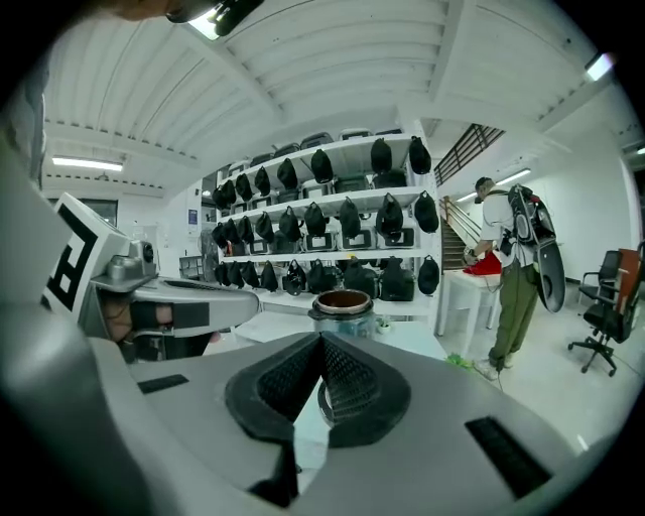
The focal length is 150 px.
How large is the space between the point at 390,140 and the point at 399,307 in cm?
122.9

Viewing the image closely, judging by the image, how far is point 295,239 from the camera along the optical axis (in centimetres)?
116.7

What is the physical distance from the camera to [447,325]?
1421 mm

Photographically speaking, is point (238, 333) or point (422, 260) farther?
point (238, 333)

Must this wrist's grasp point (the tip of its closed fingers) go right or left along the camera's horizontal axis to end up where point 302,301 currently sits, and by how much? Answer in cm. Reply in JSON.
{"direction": "left", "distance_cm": 14.2}

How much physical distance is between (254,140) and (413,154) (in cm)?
217.9

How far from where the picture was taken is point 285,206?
3.803 ft

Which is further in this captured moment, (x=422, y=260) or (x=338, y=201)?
(x=422, y=260)

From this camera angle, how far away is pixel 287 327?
1667mm

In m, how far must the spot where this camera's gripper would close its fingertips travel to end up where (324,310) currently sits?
0.455

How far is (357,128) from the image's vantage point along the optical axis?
41.72 inches

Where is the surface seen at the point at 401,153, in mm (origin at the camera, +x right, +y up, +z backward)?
(689, 886, -1059)

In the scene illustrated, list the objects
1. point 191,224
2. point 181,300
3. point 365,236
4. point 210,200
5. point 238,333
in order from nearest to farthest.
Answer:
point 181,300 < point 365,236 < point 238,333 < point 191,224 < point 210,200

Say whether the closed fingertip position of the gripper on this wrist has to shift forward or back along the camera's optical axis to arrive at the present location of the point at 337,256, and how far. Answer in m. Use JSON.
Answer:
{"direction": "forward", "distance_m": 0.976}

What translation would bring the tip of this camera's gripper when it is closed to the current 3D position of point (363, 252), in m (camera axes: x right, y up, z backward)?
(0.300, 0.088, -0.917)

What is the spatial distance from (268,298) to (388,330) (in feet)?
3.435

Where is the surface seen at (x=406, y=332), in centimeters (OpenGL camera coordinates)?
(42.1, -36.6, -64.5)

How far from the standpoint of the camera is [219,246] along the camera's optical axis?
142.3 cm

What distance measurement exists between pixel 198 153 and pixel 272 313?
302.7 centimetres

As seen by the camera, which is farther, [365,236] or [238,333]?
[238,333]

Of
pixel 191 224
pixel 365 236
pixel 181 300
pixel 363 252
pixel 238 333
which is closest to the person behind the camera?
pixel 181 300

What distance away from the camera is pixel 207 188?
14.654 ft

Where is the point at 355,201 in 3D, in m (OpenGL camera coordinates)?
(0.256, 0.420, -1.077)

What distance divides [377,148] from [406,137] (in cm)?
26.8

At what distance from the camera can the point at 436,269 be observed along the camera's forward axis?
81.5 centimetres

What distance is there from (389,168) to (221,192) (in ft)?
4.988

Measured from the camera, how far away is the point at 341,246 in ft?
4.122
